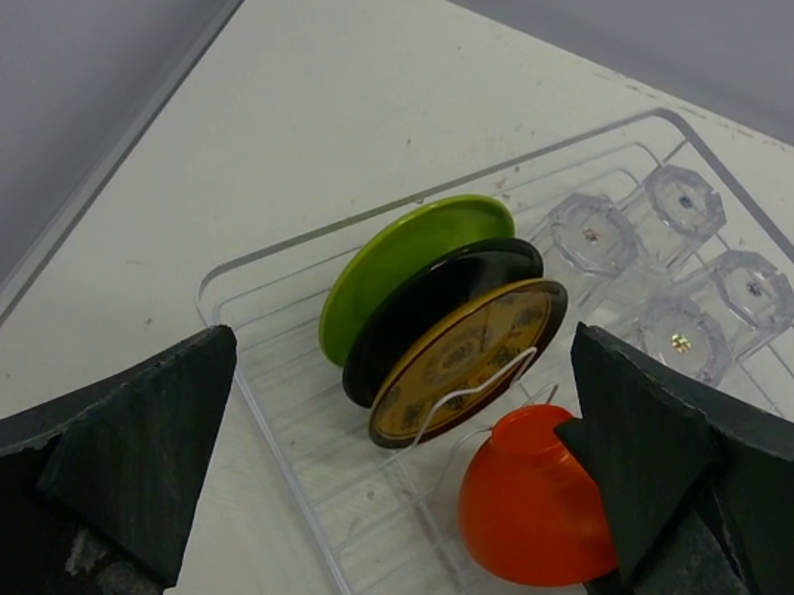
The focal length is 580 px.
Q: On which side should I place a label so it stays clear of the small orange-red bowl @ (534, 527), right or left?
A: left
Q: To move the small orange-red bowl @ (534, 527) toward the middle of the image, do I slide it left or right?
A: left
